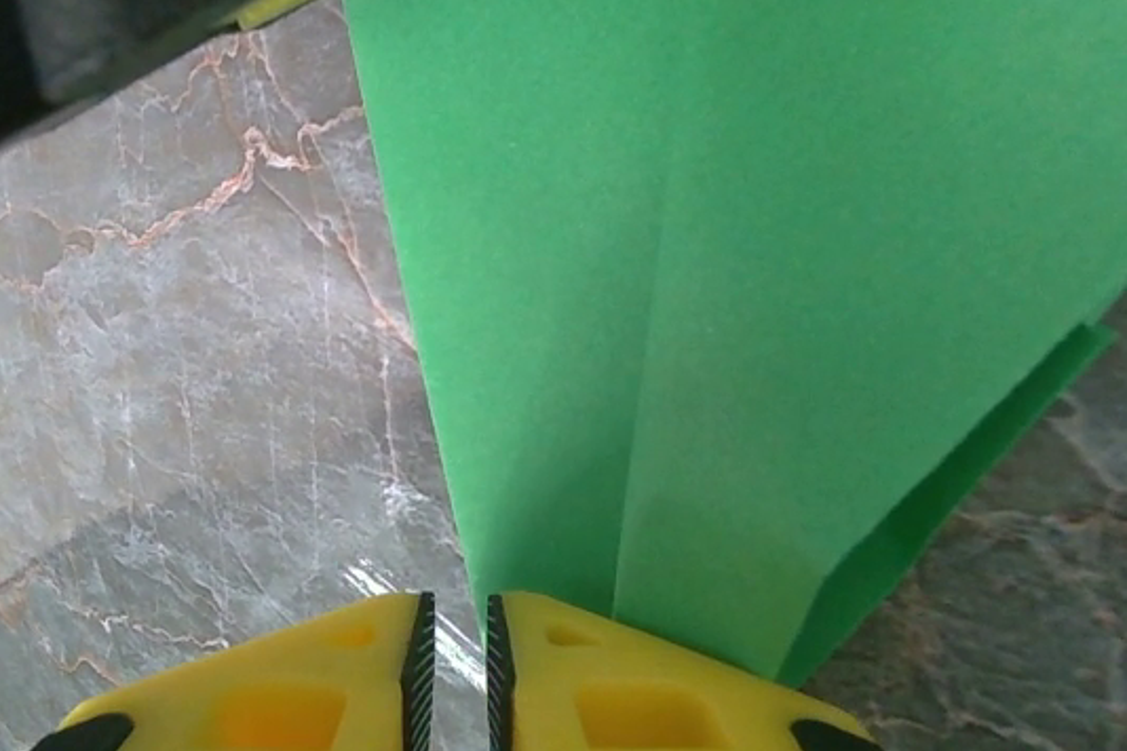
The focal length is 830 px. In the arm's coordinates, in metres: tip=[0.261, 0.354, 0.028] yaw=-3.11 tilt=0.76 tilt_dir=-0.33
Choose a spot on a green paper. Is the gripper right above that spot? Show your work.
Green paper: at (750, 104)
Where the gripper would land: (511, 597)
Gap right in the picture ~ 0.026 m
Gap up in the picture ~ 0.057 m
Picture right, in the arm's axes = (cos(yaw), sin(yaw)) = (cos(-3.11), sin(-3.11)) = (-1.000, -0.032)
Picture up, in the arm's axes = (-sin(yaw), cos(yaw)) = (0.032, -1.000)
Move = gap right * picture right + gap up * picture up = 0.026 * (-1.000, -0.032) + 0.057 * (0.032, -1.000) = (-0.024, -0.058) m
Goal = tip + move = (0.261, 0.354) + (-0.024, -0.058) = (0.237, 0.296) m
Distance to move = sqrt((-0.024)**2 + (-0.058)**2) = 0.063 m
Lined up (within 0.02 m)? 0.063 >= 0.02, so no
